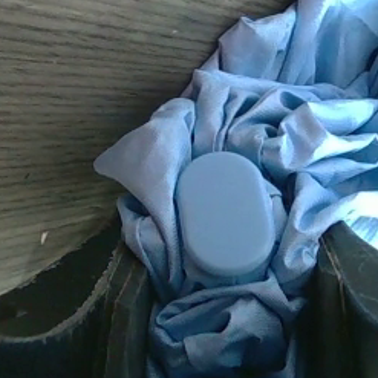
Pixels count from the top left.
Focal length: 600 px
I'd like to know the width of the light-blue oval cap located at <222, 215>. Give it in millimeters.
16
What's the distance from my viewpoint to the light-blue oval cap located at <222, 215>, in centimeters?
10.3
